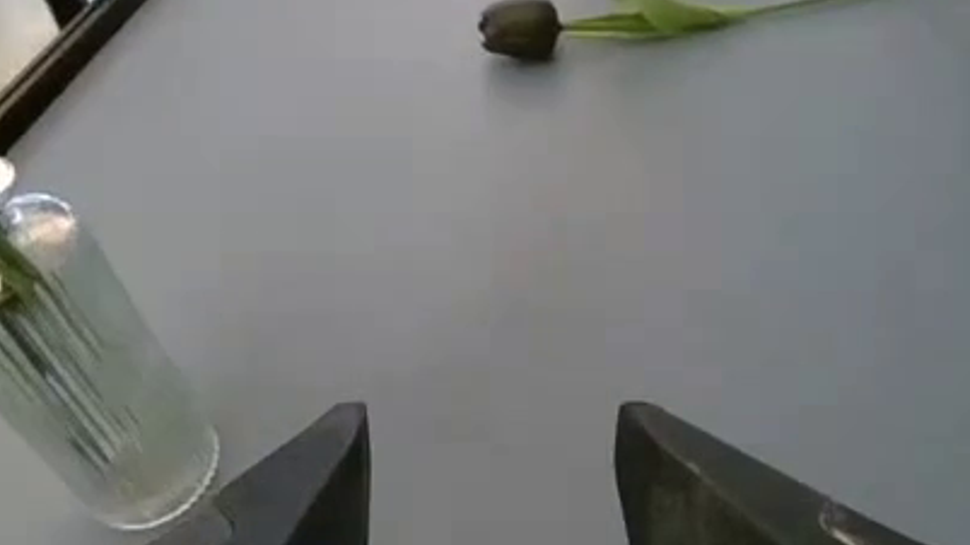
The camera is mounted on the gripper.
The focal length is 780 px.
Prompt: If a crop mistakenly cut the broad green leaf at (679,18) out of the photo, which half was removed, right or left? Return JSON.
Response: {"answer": "right"}

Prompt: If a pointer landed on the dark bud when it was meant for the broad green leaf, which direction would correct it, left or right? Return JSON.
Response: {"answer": "right"}

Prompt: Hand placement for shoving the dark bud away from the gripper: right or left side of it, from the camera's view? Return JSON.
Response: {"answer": "left"}

